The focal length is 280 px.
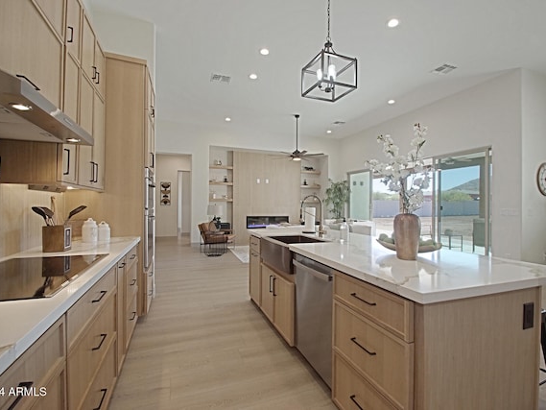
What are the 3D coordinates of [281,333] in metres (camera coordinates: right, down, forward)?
(0.08, 1.17, 2.55)

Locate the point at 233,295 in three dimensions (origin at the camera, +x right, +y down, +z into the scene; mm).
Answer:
(-538, 1250, 3905)

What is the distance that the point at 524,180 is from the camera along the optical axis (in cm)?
464

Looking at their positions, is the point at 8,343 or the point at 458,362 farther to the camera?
the point at 458,362

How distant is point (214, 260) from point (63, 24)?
5.07 m

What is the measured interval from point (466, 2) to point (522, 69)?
253 cm

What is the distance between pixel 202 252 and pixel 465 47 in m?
6.80

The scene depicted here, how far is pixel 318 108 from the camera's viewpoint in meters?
7.02

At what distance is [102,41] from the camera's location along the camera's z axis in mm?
3568

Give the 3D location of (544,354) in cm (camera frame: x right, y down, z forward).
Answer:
(171, 94, 169)

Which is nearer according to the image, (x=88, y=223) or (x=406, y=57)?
(x=88, y=223)

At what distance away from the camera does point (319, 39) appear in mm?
4075

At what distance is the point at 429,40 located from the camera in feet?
12.9

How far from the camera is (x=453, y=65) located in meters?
4.61

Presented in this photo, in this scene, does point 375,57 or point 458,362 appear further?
point 375,57

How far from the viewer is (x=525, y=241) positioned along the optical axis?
462 centimetres

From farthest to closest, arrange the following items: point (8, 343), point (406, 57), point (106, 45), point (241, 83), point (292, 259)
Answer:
point (241, 83) → point (406, 57) → point (106, 45) → point (292, 259) → point (8, 343)

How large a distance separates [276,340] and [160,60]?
4.67m

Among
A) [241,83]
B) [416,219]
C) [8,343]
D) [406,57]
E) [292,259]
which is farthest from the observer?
[241,83]

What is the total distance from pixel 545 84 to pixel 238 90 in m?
5.75

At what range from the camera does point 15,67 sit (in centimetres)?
138

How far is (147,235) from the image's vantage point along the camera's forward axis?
3.11 metres

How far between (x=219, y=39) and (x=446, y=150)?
5095 mm
